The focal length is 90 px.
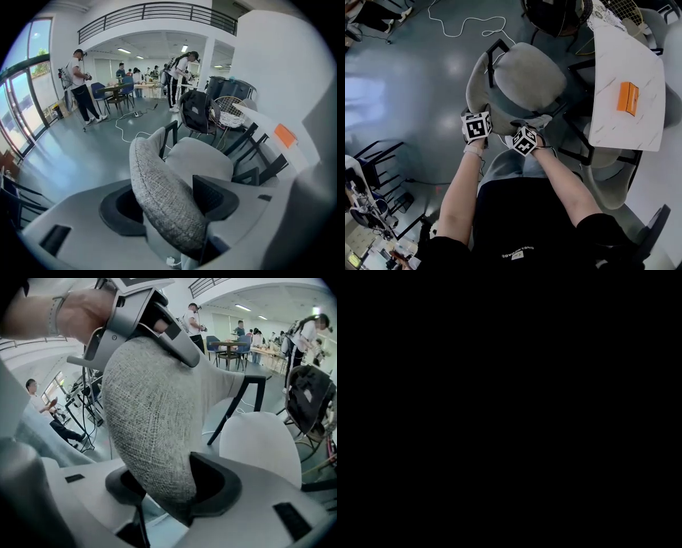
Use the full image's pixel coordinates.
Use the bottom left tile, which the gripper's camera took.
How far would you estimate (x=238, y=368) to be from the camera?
5.285ft

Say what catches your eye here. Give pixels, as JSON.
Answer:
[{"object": "backrest", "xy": [151, 409]}]

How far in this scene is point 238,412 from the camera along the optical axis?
0.838 meters

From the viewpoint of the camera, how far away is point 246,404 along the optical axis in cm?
87.1

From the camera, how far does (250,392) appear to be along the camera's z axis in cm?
97.4

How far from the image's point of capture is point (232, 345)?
1.097 meters

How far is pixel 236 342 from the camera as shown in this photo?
3.446ft
